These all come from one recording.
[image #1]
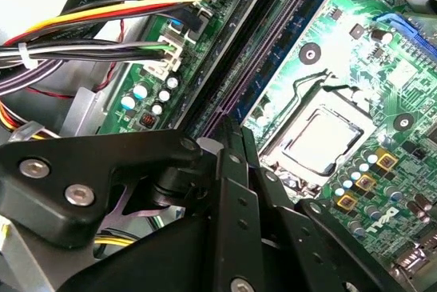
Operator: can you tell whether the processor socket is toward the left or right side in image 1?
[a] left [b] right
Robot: [b]
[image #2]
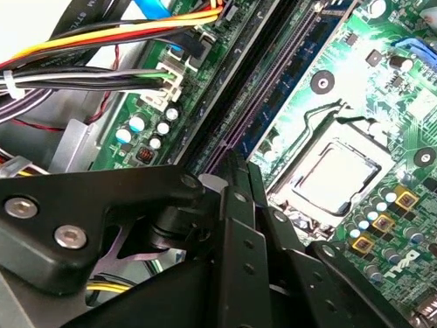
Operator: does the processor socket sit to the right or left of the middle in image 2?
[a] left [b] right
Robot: [b]
